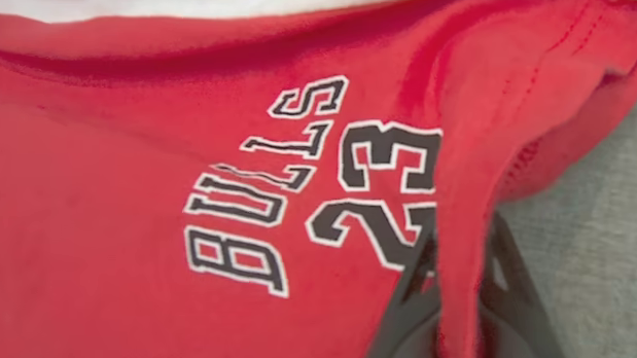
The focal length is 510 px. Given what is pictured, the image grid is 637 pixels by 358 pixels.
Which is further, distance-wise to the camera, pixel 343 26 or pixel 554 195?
pixel 343 26

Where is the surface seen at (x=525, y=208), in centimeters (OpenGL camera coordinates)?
(4.9, -0.7, -11.5)

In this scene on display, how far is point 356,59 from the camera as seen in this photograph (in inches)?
5.37

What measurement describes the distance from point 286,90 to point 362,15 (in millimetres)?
29

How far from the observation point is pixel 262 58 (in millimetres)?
148

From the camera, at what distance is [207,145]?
0.15 m

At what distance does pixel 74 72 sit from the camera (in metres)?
0.17

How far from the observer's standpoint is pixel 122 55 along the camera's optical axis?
16.0cm

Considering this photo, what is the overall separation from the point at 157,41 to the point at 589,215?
124 mm

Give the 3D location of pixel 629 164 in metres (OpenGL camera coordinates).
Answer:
(0.074, 0.004, -0.108)

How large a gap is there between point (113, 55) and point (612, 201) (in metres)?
0.14

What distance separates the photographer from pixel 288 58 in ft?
0.48

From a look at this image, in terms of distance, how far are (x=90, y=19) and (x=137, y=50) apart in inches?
0.84

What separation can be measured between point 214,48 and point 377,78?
47mm

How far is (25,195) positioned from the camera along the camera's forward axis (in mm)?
158

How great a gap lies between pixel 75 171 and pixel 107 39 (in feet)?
0.13

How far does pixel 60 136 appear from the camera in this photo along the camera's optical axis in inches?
6.32

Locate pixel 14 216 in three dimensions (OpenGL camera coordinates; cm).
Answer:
(-7.9, -1.0, -15.8)

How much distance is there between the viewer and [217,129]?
0.15 metres
